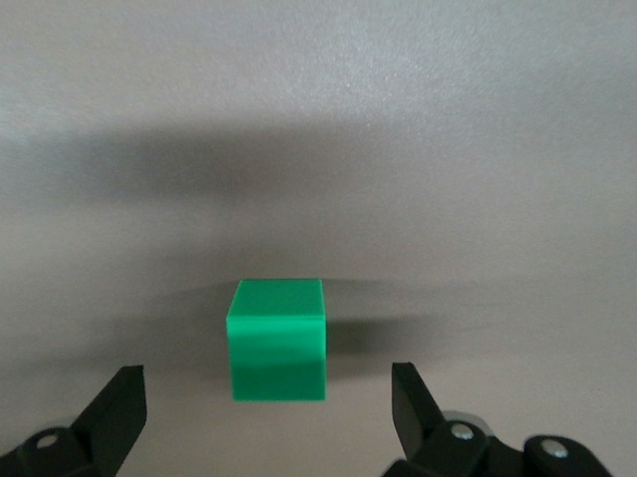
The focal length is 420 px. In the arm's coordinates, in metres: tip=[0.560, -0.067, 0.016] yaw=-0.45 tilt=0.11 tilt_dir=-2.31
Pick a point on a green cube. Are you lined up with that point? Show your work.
Green cube: at (278, 355)
Spot straight below the gripper: (269, 371)
Error right in the picture ≈ 0.004 m
Error up in the picture ≈ 0.014 m
Picture right, in the arm's axes = (cos(yaw), sin(yaw)) = (cos(-0.45), sin(-0.45)) = (0.900, -0.435)
Picture up, in the arm's axes = (-sin(yaw), cos(yaw)) = (0.435, 0.900)
Move = error right * picture right + error up * picture up = 0.004 * (0.900, -0.435) + 0.014 * (0.435, 0.900) = (0.010, 0.011) m
New position = tip + move = (0.560, -0.067) + (0.010, 0.011) = (0.570, -0.056) m
Distance to move = sqrt(0.010^2 + 0.011^2) = 0.015 m
Lined up (within 0.02 m)? 0.015 < 0.02, so yes
